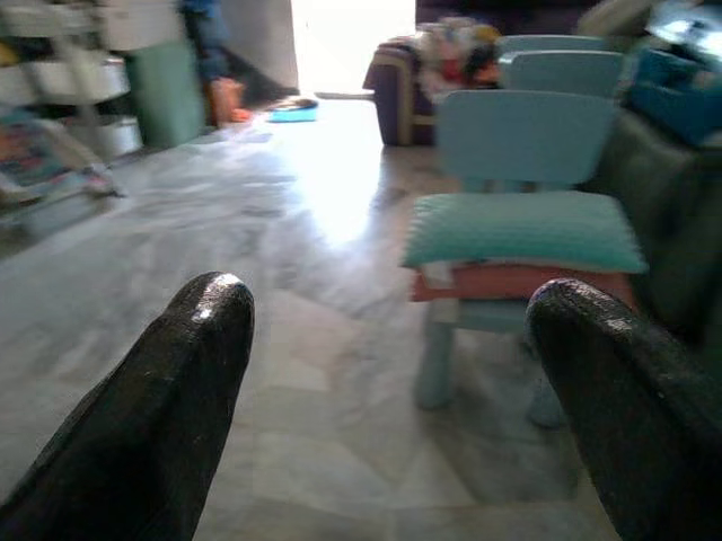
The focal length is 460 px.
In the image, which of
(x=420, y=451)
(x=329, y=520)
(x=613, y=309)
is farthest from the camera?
(x=420, y=451)

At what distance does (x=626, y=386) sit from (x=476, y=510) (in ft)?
3.20

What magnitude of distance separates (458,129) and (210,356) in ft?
3.50

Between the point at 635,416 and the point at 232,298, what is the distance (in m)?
0.07

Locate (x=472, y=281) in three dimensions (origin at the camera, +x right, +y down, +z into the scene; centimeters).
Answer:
(21.6, 2.7, 94.7)

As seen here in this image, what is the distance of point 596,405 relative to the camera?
8.0 centimetres

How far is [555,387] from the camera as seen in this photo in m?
0.10

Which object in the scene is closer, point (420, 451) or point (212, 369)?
point (212, 369)

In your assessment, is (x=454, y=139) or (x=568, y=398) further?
(x=454, y=139)

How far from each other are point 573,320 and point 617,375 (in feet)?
0.05

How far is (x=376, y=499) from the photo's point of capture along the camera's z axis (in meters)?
0.93

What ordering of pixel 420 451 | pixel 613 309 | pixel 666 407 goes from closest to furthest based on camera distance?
pixel 666 407 < pixel 613 309 < pixel 420 451

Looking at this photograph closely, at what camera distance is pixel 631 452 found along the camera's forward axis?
7.0cm

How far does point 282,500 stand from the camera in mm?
925

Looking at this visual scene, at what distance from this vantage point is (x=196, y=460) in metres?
0.07

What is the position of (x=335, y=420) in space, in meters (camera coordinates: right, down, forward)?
(-0.077, 0.365, 1.090)

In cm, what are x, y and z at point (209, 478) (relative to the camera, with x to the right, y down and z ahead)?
(-2.8, 3.8, 8.1)

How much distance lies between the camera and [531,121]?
103.0 centimetres

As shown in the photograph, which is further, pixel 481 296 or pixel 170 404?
pixel 481 296

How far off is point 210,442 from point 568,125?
1113mm

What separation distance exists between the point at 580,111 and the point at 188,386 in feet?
3.68

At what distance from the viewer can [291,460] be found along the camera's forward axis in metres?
1.00

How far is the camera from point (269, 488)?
0.95m
